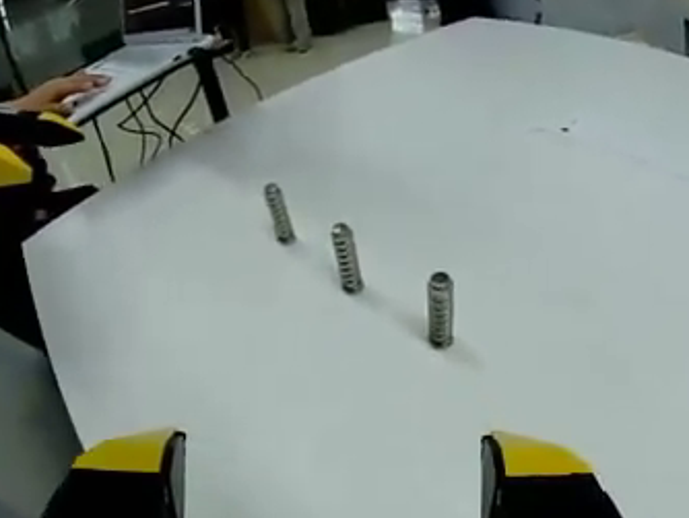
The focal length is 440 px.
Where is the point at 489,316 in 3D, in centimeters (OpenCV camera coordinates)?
(10.0, 4.0, 28.8)

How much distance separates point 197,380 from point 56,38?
5929mm

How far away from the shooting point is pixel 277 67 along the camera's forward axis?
3819 millimetres

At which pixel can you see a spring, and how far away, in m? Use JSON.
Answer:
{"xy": [442, 310], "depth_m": 0.253}

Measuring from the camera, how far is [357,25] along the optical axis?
475.0cm

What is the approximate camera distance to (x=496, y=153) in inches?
17.83

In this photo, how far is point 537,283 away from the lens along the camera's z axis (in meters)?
0.301

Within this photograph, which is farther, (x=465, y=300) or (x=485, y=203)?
(x=485, y=203)

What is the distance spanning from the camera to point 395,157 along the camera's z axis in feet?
1.573

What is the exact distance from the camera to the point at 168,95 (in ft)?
10.970

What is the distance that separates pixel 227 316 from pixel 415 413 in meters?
0.165

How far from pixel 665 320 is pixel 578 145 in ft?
0.861

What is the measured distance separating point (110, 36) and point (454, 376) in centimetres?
592.8

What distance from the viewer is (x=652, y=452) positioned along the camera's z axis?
18.4 cm

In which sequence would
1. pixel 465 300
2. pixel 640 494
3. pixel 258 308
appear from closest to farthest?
pixel 640 494 → pixel 465 300 → pixel 258 308

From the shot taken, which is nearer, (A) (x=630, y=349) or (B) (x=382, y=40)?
(A) (x=630, y=349)

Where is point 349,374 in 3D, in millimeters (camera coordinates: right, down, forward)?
(4, 74, 272)

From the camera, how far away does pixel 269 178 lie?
1.616 ft
